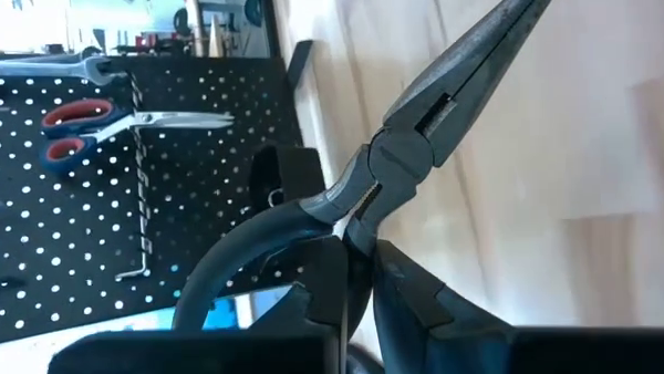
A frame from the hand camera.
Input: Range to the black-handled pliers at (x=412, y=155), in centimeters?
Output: 9.1
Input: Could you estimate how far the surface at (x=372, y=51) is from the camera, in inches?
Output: 12.7
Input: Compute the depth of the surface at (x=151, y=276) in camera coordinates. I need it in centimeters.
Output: 35.3
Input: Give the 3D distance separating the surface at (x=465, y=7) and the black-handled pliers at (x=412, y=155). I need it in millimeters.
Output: 173
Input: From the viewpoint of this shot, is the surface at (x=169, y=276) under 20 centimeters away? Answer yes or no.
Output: No.
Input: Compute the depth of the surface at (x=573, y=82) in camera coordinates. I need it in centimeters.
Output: 16.3
